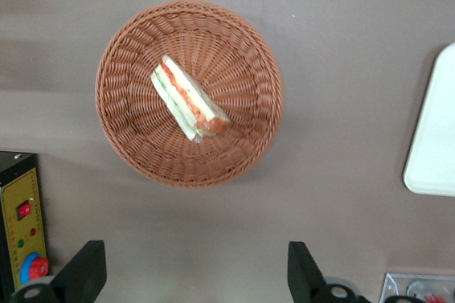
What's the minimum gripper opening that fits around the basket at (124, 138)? About 29.1 cm.
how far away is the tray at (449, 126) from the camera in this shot About 54.3 cm.
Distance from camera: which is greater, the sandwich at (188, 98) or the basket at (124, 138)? The basket.
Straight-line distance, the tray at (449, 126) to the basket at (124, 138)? About 56.4 cm.
